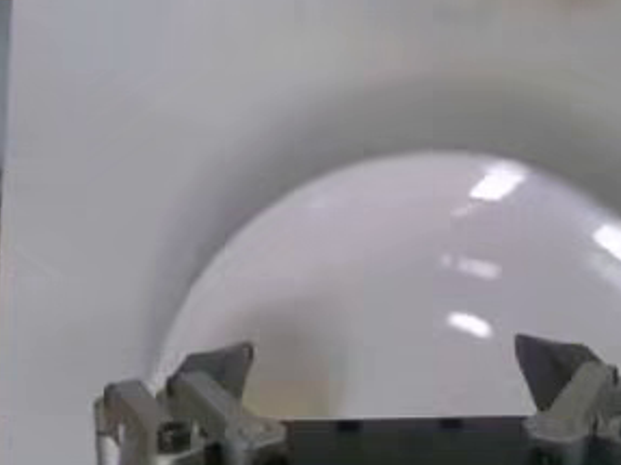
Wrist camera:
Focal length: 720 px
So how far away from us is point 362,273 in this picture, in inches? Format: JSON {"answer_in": 15.9}
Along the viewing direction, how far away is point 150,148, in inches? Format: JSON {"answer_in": 16.1}
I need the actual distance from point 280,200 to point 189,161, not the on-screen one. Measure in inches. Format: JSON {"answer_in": 2.2}
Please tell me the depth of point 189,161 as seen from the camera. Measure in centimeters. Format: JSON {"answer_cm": 41.0}
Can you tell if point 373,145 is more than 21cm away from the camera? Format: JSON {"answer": true}
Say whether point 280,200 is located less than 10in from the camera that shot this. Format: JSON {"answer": false}
